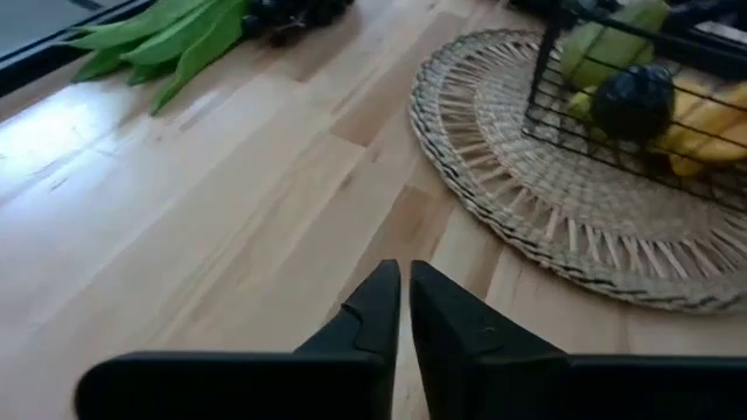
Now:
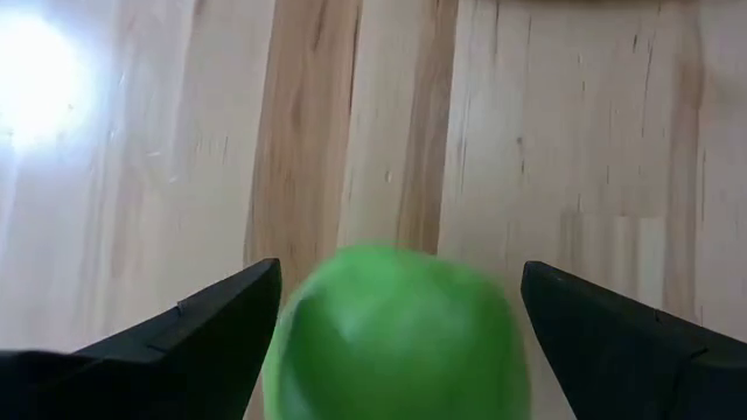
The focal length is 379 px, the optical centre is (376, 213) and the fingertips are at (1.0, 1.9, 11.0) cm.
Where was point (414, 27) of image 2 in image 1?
[471, 257]
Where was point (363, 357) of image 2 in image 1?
out of view
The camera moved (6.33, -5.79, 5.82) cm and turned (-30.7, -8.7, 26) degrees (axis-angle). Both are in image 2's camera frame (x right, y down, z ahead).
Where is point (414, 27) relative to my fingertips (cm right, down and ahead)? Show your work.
Same point in image 1: (471, 257)
Lens distortion: small
With the camera's turn undone = (471, 257) rotated by (30.7, 8.7, -26) degrees = (511, -26)
Parallax in x = 511 − 414 = 97 px
Pixels from centre = 511 − 376 = 135 px
Depth = (focal length × move right − pixels from centre × move ahead) ÷ parallax = (379 × 6.33 − 135 × 5.82) ÷ 97 = (2399.07 − 785.7) ÷ 97 = 1613.37 ÷ 97 = 16.6 cm
Right of the camera = (x − centre x) × depth ÷ focal length = (414 − 376) × 16.6 ÷ 379 = 1.7 cm
Down from the camera = (y − centre y) × depth ÷ focal length = (27 − 213) × 16.6 ÷ 379 = -8.1 cm
Offset = (right, down, depth) − fingertips = (1.7, -8.1, 16.6) − (1.0, 1.9, 11.0) = (0.7, -10.0, 5.6) cm
Would the fingertips close on that exact spot? no
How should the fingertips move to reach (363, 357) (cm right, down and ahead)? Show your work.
Same point in image 1: out of view, so can't triangulate
Depth by eye ≈ 11.0 cm
Right of the camera = (x − centre x) × depth ÷ focal length = (363 − 376) × 11.0 ÷ 379 = -0.4 cm
Down from the camera = (y − centre y) × depth ÷ focal length = (357 − 213) × 11.0 ÷ 379 = 4.2 cm
Offset = (right, down, depth) − fingertips = (-0.4, 4.2, 11.0) − (1.0, 1.9, 11.0) = (-1.4, 2.3, 0.0) cm
Would the fingertips close on that exact spot? no
